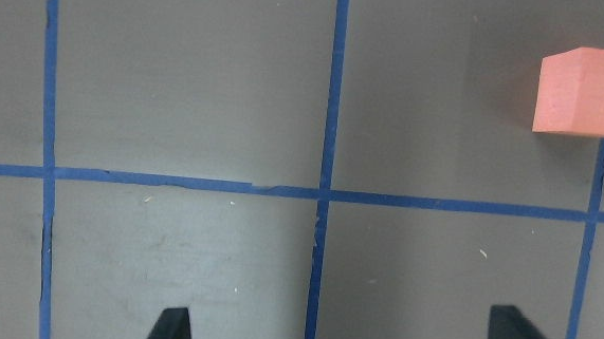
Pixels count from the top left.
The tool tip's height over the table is 28 cm.
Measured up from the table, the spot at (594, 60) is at 6 cm.
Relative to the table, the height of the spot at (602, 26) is 0 cm.
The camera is 43 cm above the table.
